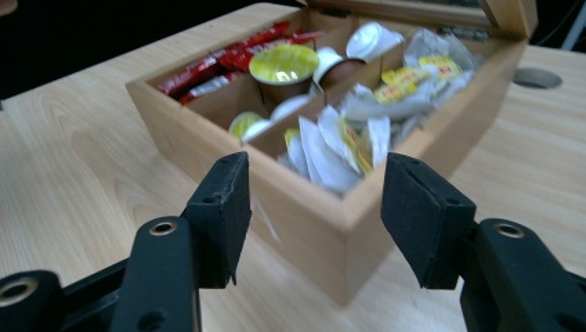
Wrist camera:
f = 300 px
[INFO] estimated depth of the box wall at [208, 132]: 18.4 cm.
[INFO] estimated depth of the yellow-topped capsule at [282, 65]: 22.3 cm.
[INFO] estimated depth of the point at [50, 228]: 24.0 cm.
